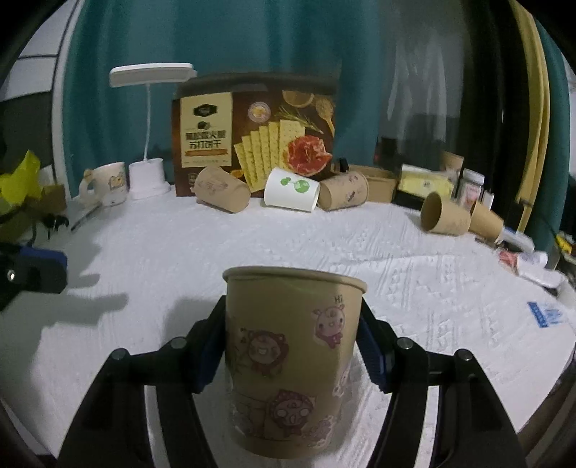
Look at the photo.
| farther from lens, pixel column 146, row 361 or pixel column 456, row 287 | pixel column 456, row 287 |
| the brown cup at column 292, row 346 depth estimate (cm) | 7.1 |
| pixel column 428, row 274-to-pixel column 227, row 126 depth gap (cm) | 12.8 |
